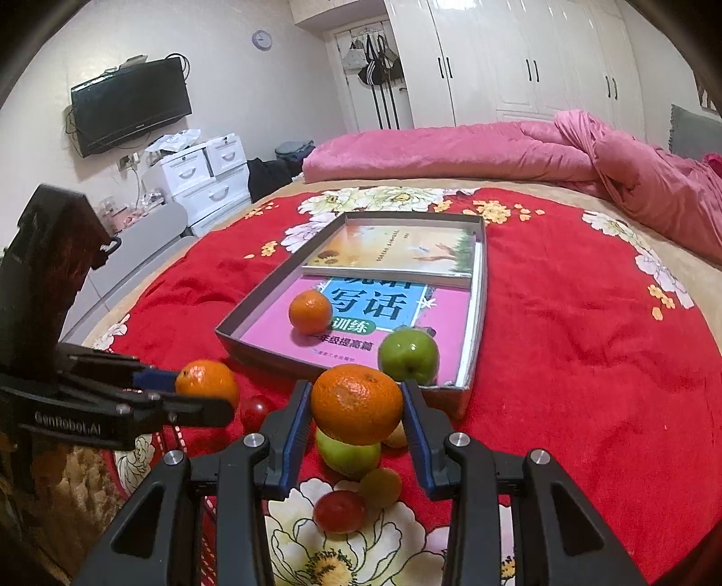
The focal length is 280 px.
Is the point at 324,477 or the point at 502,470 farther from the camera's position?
the point at 324,477

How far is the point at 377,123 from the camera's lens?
2.801m

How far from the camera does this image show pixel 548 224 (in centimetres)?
33.2

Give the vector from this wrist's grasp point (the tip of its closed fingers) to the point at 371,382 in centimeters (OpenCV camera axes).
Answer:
(0.4, -1.0, -2.2)

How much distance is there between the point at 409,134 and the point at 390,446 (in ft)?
3.055

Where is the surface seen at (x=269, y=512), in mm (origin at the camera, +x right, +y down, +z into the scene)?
(-58, 128, 139)

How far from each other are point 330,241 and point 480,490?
0.383 metres

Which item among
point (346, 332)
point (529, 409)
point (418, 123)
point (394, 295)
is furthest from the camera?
point (418, 123)

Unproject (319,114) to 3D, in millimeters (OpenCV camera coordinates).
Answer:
(-424, -2195, 2421)

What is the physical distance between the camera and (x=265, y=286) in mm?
300

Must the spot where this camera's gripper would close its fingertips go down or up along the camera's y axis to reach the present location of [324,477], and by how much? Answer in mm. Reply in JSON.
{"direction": "down", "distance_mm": 71}

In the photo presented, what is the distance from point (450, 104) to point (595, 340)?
266.5 cm

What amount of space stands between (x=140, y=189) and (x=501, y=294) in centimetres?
172.2

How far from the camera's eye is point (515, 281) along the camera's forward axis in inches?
10.27

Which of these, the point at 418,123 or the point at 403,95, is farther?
the point at 403,95

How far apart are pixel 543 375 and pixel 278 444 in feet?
0.630

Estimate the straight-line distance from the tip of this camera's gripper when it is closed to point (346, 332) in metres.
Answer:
0.125

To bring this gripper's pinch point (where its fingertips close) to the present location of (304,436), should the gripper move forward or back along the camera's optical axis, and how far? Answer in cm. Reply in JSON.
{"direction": "back", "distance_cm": 3.5}

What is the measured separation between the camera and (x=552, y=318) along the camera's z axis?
0.693 ft

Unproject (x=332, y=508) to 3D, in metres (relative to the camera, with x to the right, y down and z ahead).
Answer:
(-0.014, 0.108, 0.127)

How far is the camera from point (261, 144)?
1903 millimetres

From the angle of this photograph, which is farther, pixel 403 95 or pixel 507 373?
pixel 403 95

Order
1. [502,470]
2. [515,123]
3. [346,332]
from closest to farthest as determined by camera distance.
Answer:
1. [502,470]
2. [346,332]
3. [515,123]

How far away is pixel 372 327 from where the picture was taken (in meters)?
0.252

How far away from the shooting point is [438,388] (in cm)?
15.5

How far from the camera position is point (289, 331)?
0.267 metres

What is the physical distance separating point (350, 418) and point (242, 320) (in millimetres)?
212
